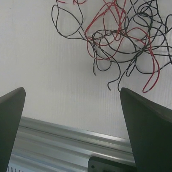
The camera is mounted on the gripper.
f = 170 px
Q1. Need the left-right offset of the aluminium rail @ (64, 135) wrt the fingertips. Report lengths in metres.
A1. 0.015 m to the left to line up with the aluminium rail @ (64, 135).

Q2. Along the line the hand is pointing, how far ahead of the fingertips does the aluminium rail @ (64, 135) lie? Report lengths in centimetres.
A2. 3.3 cm ahead.

